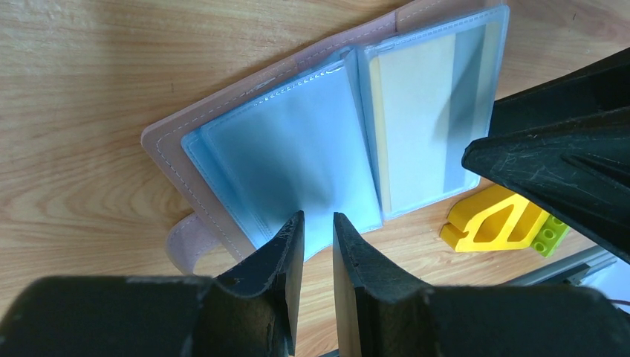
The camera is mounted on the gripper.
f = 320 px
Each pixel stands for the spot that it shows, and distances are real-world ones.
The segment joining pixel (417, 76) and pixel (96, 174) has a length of 4.9 inches.
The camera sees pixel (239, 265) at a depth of 3.4 inches.
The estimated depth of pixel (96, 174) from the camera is 4.2 inches.
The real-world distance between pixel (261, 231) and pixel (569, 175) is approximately 5.0 inches.
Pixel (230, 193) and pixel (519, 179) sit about 4.7 inches from each other.
